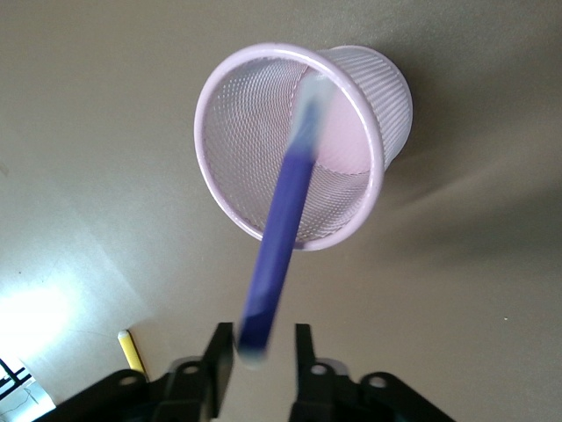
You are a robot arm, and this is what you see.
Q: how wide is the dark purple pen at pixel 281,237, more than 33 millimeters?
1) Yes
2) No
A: 2) No
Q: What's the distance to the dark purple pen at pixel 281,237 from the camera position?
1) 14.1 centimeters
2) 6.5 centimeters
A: 1) 14.1 centimeters
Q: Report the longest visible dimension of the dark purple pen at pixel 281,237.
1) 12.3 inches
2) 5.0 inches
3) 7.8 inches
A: 2) 5.0 inches
